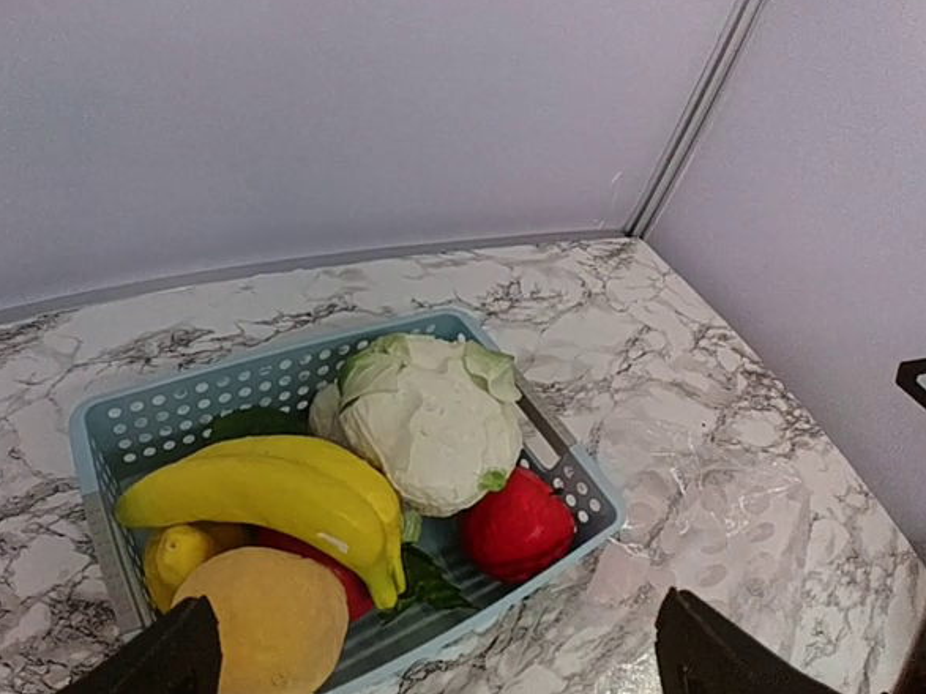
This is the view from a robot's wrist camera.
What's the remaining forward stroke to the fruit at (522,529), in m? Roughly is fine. 0.18 meters.
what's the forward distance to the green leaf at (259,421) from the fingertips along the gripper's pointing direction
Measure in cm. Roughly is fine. 22 centimeters.
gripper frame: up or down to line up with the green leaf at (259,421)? Down.
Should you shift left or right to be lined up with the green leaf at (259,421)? Left.
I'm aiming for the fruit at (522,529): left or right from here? Right.
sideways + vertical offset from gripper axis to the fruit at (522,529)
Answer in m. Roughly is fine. Right 0.05 meters, then down 0.13 meters.
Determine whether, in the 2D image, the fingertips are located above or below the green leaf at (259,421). Below.
